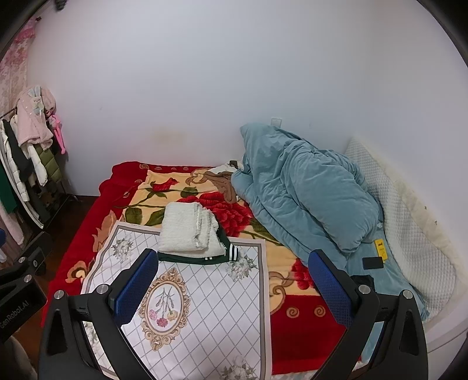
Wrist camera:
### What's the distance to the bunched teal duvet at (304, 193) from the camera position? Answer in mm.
941 mm

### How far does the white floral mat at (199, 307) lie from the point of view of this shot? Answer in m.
0.689 m

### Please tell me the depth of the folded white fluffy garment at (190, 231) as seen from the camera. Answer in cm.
81.8 cm

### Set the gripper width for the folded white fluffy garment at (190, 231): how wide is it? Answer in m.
0.280 m

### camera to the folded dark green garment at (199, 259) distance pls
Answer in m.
0.863 m

